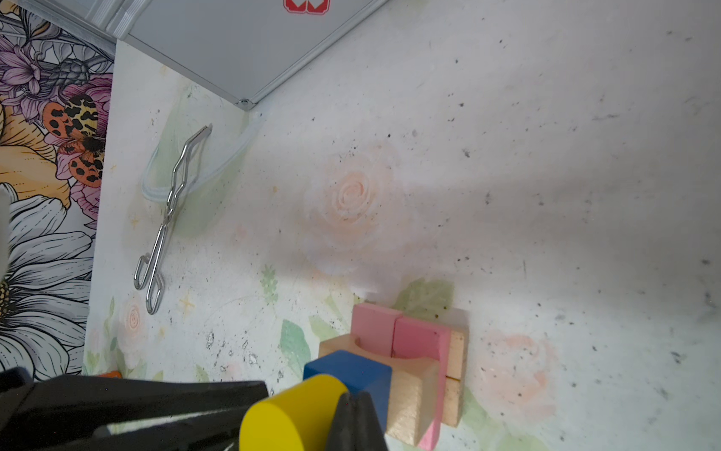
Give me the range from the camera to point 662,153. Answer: It's about 139 millimeters away.
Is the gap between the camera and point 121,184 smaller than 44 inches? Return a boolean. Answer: true
